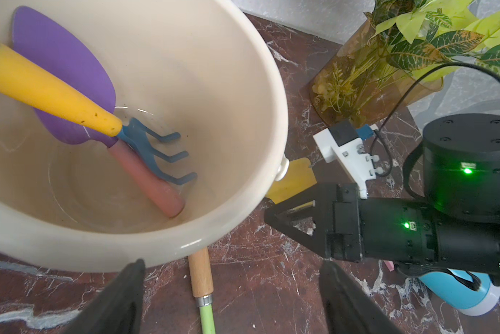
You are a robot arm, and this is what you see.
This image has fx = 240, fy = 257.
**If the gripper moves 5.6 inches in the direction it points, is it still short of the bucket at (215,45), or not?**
yes

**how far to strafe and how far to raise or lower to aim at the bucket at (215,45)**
0.5 inches left and 2.2 inches up should do it.

